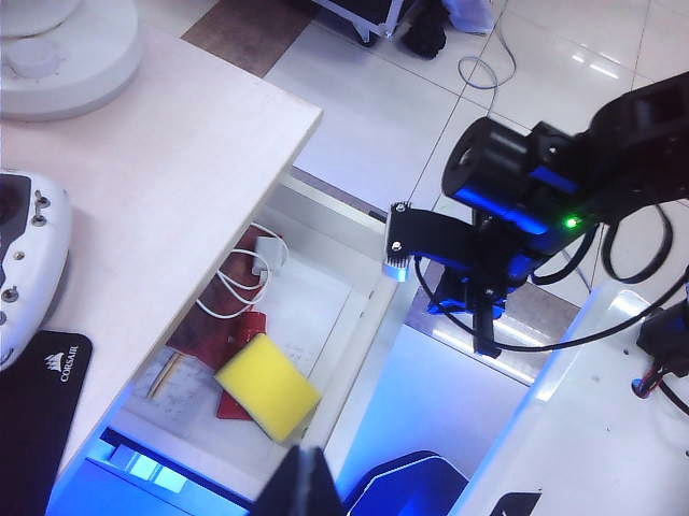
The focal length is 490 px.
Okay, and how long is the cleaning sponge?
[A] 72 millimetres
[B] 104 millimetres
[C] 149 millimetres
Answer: B
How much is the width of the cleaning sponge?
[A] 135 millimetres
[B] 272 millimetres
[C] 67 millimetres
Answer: C
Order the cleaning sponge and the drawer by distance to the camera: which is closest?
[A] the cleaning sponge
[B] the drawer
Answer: A
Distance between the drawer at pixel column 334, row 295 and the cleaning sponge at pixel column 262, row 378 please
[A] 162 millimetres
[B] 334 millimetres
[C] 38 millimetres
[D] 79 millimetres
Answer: A
